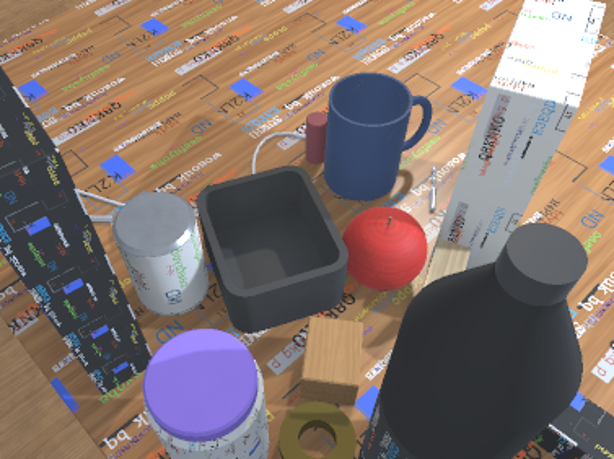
Say the depth of the spot at pixel (556,337).
a. 11 centimeters
b. 54 centimeters
c. 25 centimeters
d. 5 centimeters
=> c.
Given the jar at (209,409) and the bin at (272,246), return the one farther from the camera.
a. the jar
b. the bin
=> b.
From the camera, how far is the spot at pixel (289,249)?
a. 88 centimeters
b. 127 centimeters
c. 61 centimeters
d. 183 centimeters
=> c.
What's the z-distance of the mug at (367,147) from the camera?
a. 59 centimeters
b. 42 centimeters
=> a.
What's the as-the-crow-flies distance from the jar at (209,409) to the spot at pixel (445,69)?
a. 147 centimeters
b. 40 centimeters
c. 95 centimeters
d. 62 centimeters
=> d.
